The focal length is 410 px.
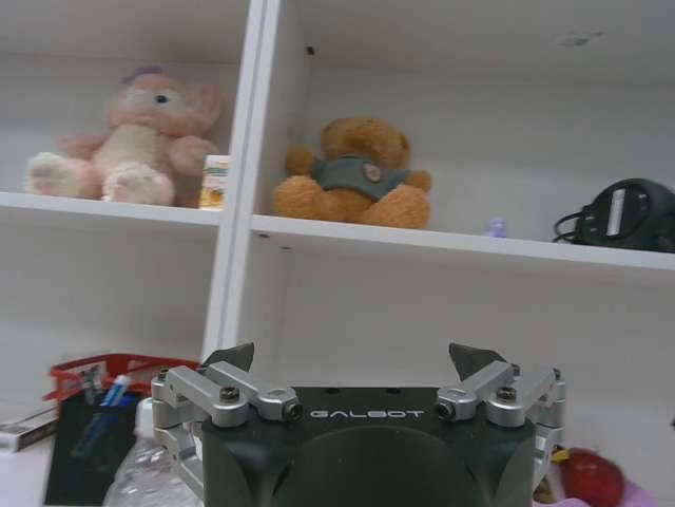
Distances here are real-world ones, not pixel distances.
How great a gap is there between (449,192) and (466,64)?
0.713 feet

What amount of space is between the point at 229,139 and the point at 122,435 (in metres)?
0.512

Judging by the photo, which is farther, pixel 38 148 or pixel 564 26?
pixel 38 148

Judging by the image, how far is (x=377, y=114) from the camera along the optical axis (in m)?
0.740

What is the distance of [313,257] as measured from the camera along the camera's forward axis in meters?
0.729

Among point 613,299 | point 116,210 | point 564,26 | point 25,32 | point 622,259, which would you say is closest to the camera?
point 622,259

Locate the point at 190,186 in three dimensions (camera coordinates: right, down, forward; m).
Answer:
(-0.237, -0.118, 0.691)

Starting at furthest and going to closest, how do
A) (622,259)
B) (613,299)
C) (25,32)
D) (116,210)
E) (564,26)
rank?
(25,32) → (613,299) → (564,26) → (116,210) → (622,259)

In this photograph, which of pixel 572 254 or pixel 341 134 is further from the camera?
pixel 341 134

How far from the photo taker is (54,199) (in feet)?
1.717

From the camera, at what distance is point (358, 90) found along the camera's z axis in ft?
2.453

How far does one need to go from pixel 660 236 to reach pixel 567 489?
1.152ft

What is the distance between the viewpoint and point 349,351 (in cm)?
71.1

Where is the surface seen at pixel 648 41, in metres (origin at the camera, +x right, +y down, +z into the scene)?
(0.456, -0.310, 0.592)

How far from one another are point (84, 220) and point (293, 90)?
0.368 meters

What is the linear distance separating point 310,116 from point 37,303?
2.023 feet

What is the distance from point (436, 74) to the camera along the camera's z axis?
2.416 ft

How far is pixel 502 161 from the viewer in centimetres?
71.3

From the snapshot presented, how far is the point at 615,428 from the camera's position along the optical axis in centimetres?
65.8

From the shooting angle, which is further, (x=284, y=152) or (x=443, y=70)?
(x=443, y=70)

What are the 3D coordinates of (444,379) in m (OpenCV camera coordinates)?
(0.187, 0.204, 0.687)

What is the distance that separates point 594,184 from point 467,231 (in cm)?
22.7

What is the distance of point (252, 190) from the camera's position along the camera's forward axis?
1.641 ft
